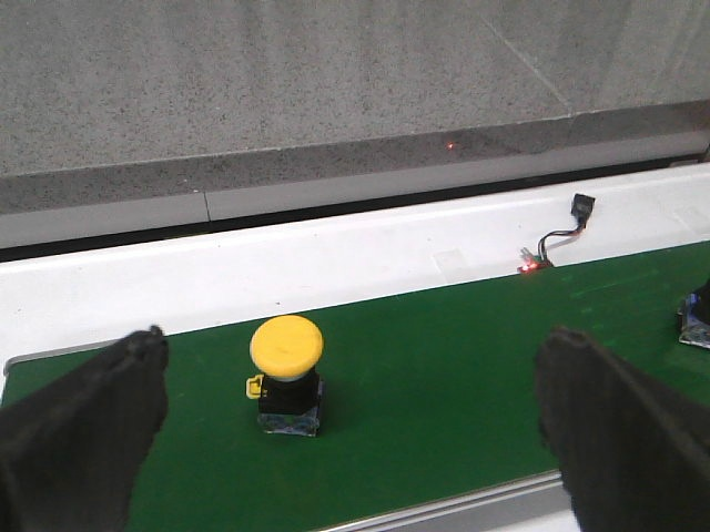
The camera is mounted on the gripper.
(1) What gripper opening do I need for the yellow button? In centimeters, please.
Solution: 3.5
(2) Estimate depth: the yellow button. In centimeters, please.
Solution: 27.5
(3) Please determine how far apart the yellow button at (x=286, y=344) and the small black connector at (x=582, y=204) are. In centimeters, please.
Solution: 42.8
